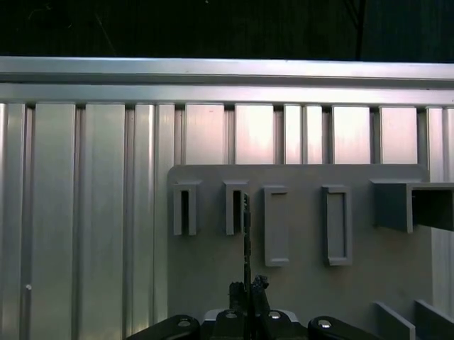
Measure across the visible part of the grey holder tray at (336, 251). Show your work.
Physical size ~ 20.7 cm
Opposite edges: (168, 252), (430, 252)
Size in the image = 430 - 168 = 262 px
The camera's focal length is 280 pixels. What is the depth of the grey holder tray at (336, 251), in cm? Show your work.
Distance = focal length * physical size / size in the image = 280 * 20.7 / 262 = 22.1 cm
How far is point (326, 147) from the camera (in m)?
0.23
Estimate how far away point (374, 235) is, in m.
0.22
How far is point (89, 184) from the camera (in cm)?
22.0
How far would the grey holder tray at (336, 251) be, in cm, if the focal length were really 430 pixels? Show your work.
Distance = focal length * physical size / size in the image = 430 * 20.7 / 262 = 34.0 cm
